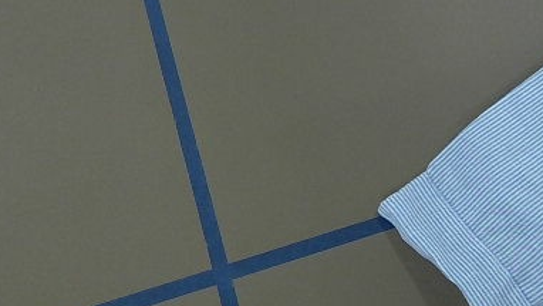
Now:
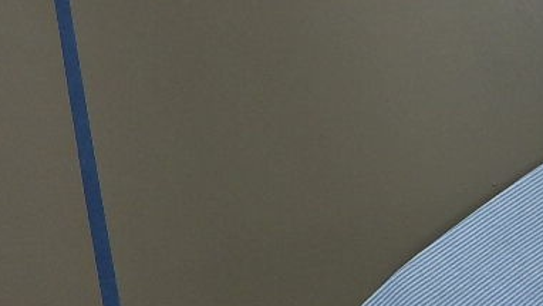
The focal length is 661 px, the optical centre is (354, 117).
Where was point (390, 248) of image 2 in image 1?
[456, 108]
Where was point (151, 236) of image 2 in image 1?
[226, 103]
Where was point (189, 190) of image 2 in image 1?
[260, 59]
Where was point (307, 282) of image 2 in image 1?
[379, 141]
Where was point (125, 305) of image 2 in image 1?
[207, 166]
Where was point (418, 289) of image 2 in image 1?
[486, 144]
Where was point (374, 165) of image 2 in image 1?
[437, 31]
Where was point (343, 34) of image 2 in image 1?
out of view
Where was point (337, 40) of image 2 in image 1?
out of view
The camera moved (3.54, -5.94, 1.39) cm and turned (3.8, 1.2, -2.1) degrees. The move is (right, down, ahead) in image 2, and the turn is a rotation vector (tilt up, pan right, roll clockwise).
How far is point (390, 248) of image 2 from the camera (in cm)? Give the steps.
Same point in image 1: (456, 108)
Lens distortion: small
Corrected for the turn = (456, 108) rotated by (-3.8, -1.2, 2.1) degrees = (441, 155)
Shift in y = 155 - 248 = -93 px
Pixels from centre = 155 - 117 = 38 px
Depth = (focal length * move down - pixels from centre * move ahead) / shift = (661 * (-5.94) - 38 * 1.39) / (-93) = (-3926.34 - 52.82) / (-93) = -3979.16 / (-93) = 42.8 cm
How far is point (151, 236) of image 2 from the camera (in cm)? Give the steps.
Same point in image 1: (226, 103)
Lens distortion: small
Corrected for the turn = (226, 103) rotated by (-3.8, -1.2, 2.1) degrees = (211, 142)
Shift in y = 142 - 236 = -94 px
Pixels from centre = 142 - 117 = 25 px
Depth = (focal length * move down - pixels from centre * move ahead) / shift = (661 * (-5.94) - 25 * 1.39) / (-94) = (-3926.34 - 34.75) / (-94) = -3961.09 / (-94) = 42.1 cm
